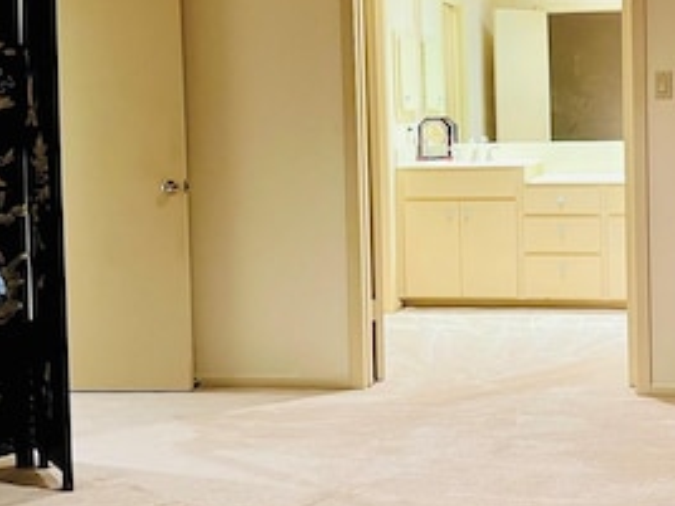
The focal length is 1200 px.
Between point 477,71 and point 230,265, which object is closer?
point 230,265

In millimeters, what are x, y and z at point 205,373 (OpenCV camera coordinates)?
(-558, 515, 5392)

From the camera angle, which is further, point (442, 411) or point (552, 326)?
point (552, 326)

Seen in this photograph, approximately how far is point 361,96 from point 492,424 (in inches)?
58.8

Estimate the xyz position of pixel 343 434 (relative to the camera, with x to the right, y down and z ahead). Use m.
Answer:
(0.03, 0.66, 4.54)

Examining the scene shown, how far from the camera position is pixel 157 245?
522cm

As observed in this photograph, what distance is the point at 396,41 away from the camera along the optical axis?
686 cm

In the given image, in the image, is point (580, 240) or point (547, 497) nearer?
point (547, 497)

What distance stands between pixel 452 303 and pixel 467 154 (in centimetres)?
106

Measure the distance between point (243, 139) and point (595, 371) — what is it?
1.83 metres

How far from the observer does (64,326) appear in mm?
4045

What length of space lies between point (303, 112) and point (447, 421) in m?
1.45

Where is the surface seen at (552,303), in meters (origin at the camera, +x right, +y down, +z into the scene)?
(1.21, 0.29, 6.70)

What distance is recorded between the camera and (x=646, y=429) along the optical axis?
14.2ft

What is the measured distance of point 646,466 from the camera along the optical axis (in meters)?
3.91

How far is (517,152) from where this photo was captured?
7.49 meters

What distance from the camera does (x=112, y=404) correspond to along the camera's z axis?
5166 mm

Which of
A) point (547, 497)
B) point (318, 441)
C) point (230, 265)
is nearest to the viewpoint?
point (547, 497)

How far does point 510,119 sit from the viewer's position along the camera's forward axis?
7.57 meters

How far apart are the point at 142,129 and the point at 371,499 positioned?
82.5 inches

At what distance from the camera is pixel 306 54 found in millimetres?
5064

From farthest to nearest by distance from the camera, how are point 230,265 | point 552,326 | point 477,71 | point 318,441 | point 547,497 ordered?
point 477,71 → point 552,326 → point 230,265 → point 318,441 → point 547,497

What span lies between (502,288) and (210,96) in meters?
2.31
